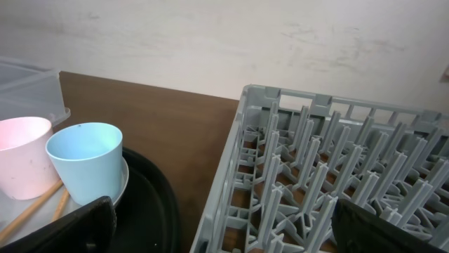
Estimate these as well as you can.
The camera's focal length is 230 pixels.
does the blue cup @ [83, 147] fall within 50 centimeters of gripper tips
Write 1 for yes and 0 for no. 1
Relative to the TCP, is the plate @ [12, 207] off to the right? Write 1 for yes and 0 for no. 0
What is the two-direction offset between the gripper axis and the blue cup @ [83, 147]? Left by 18.8 centimeters / down by 8.2 centimeters.
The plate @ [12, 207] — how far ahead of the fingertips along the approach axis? 13.6 centimeters.
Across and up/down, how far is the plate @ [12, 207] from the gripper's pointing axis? Left by 25.7 centimeters / down by 13.4 centimeters.
